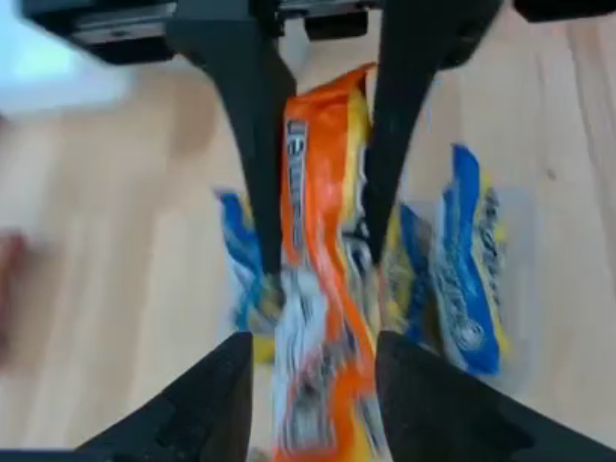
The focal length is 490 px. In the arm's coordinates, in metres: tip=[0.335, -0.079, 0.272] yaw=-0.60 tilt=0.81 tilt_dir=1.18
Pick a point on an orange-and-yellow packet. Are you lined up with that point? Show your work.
Orange-and-yellow packet: at (328, 326)
Where the gripper would land if it went straight down: (330, 381)
Offset right in the image ≈ 0.001 m
Offset up in the image ≈ 0.016 m
Image right, in the arm's axes = (cos(yaw), sin(yaw)) = (cos(-0.60), sin(-0.60)) = (0.825, -0.565)
Image up, in the arm's axes = (-sin(yaw), cos(yaw)) = (0.565, 0.825)
Move = offset right × image right + offset up × image up = 0.001 × (0.825, -0.565) + 0.016 × (0.565, 0.825) = (0.010, 0.013) m
New position = tip + move = (0.335, -0.079) + (0.010, 0.013) = (0.345, -0.066) m
Length of the move = √(0.010² + 0.013²) = 0.016 m
Lined up (within 0.02 m)? 0.016 < 0.02, so yes
